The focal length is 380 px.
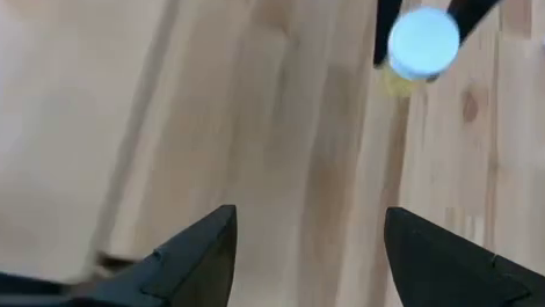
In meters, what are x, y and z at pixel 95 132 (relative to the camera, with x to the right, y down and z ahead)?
(-0.086, -0.010, 0.185)

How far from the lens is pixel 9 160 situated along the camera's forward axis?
6.99 inches

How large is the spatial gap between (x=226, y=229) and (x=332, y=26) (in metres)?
0.331

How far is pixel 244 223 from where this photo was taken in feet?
1.075

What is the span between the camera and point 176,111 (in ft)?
1.108

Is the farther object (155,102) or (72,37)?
(155,102)

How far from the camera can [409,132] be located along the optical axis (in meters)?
0.363

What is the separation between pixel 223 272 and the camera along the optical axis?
8.7 centimetres

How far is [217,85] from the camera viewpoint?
1.141 feet

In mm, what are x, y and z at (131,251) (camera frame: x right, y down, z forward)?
(-116, 81, 310)

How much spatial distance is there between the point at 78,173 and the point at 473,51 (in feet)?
1.284

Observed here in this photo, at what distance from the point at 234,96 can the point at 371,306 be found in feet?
0.738

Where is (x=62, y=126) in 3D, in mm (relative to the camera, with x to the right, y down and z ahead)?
(-101, -13, 184)

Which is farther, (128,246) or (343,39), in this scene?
(343,39)

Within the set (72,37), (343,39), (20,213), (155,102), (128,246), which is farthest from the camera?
(343,39)

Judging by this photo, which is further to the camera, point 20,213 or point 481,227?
point 481,227

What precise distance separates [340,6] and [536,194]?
0.903 feet

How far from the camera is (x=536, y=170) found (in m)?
0.373

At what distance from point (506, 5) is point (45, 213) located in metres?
0.479

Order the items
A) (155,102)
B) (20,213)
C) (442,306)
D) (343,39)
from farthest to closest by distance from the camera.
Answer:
(343,39) > (155,102) > (20,213) > (442,306)

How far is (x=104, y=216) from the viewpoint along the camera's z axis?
0.582 feet

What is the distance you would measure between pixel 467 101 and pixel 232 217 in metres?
0.359

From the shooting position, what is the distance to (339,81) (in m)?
0.364
